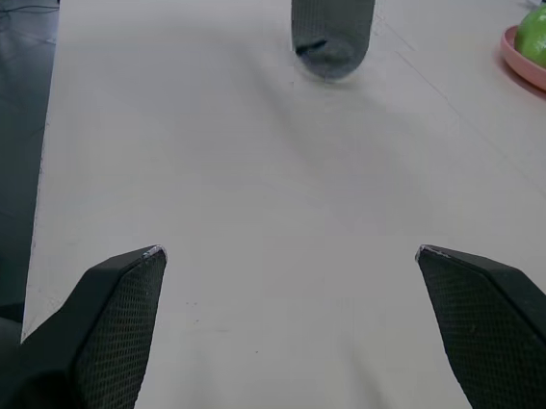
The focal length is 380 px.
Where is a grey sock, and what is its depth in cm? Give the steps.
Location: (332, 18)
Edge pixels: (293, 34), (369, 34)
Size in the image = 369 − 293 = 76 px
Real size ≈ 6.5 cm
Distance = focal length × real size ÷ size in the image = 380 × 6.5 ÷ 76 = 32.5 cm
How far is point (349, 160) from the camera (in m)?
0.299
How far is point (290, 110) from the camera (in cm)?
33.8
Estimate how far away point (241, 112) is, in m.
0.328
